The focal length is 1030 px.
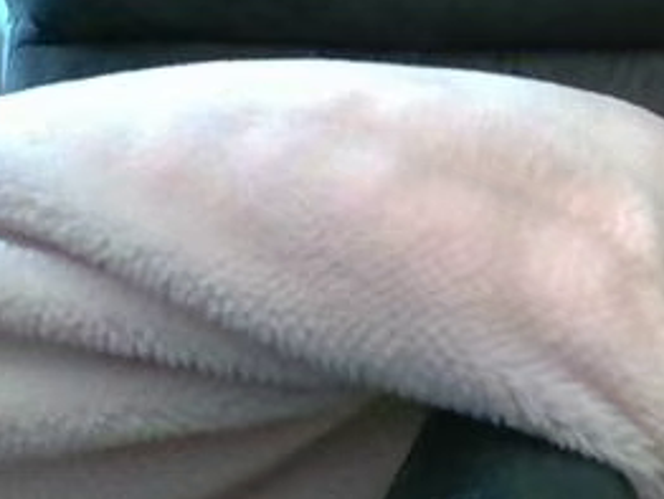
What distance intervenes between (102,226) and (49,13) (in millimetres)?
903

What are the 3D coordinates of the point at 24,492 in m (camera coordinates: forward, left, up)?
(0.082, 0.023, -0.019)

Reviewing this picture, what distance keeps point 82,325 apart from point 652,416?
0.134ft

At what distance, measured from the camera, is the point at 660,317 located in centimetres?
6.2

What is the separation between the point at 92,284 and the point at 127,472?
0.015m

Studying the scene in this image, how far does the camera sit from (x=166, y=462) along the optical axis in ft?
0.255

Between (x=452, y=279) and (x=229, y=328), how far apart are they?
0.016 m

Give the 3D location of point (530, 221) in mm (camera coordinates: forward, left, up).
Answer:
(66, -13, 2)

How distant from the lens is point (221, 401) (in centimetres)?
7.2

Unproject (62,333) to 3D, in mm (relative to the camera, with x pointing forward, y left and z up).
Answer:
(77, 19, -6)

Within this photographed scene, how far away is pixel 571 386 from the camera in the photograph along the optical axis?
0.193 ft

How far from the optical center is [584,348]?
0.059 meters

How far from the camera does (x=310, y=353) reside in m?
0.067

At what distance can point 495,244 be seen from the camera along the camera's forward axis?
2.53 inches

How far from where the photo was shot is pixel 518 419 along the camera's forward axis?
0.059 meters

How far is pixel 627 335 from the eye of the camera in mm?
60
